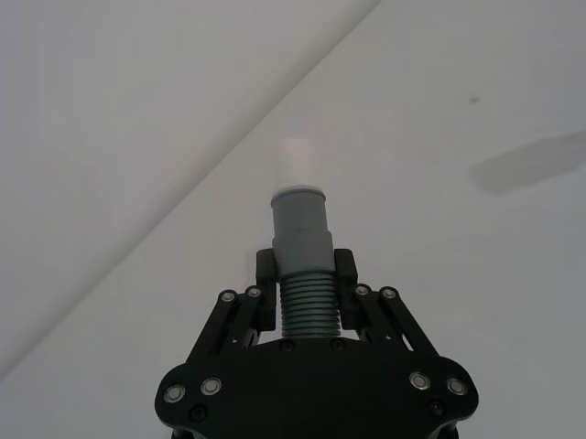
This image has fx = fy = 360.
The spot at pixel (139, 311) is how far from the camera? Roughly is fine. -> about 31 cm
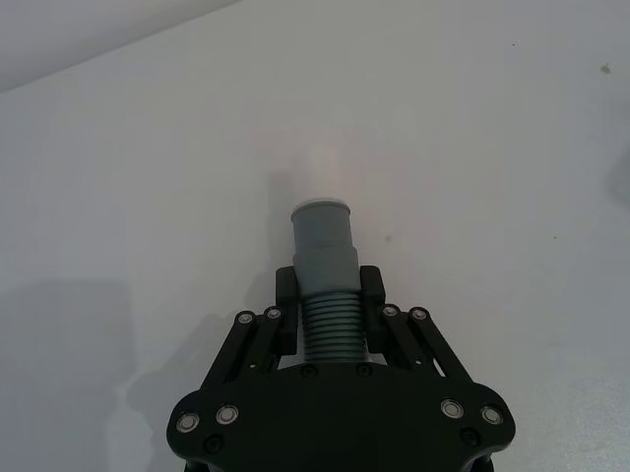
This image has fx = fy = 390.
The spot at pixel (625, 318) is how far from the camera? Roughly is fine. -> about 18 cm
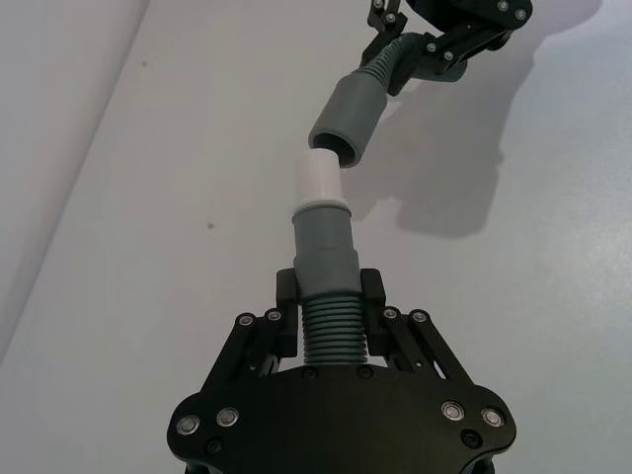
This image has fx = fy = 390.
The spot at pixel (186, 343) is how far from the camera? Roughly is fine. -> about 27 cm
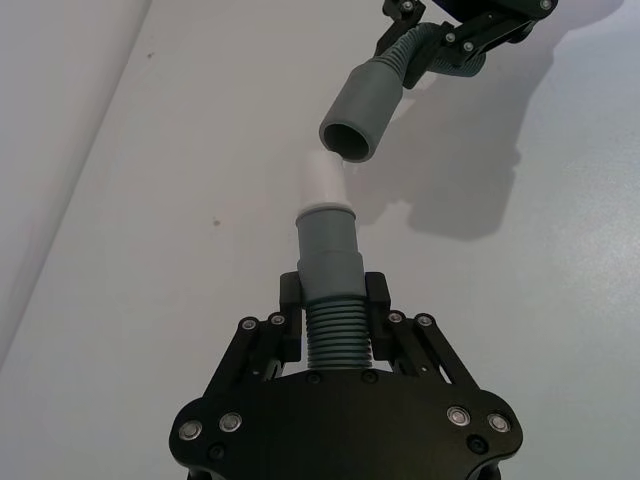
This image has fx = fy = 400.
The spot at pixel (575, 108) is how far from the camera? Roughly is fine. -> about 25 cm
